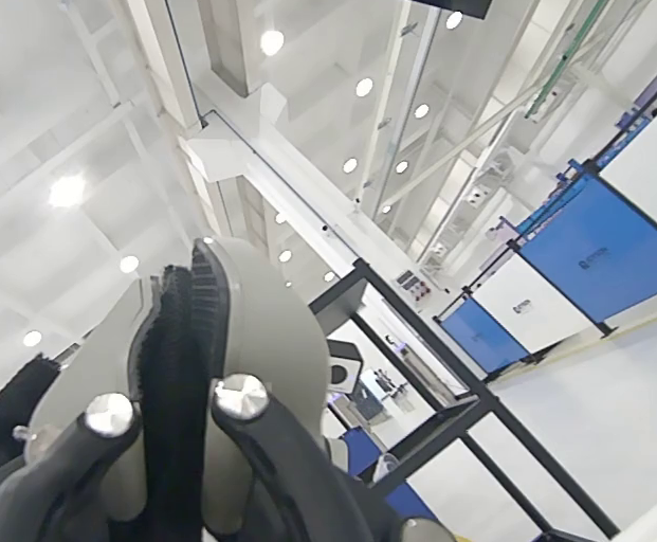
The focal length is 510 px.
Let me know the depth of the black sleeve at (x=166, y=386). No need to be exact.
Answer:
0.1 m
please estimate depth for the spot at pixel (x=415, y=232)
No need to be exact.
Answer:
7.6 m
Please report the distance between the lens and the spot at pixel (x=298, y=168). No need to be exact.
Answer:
5.4 m
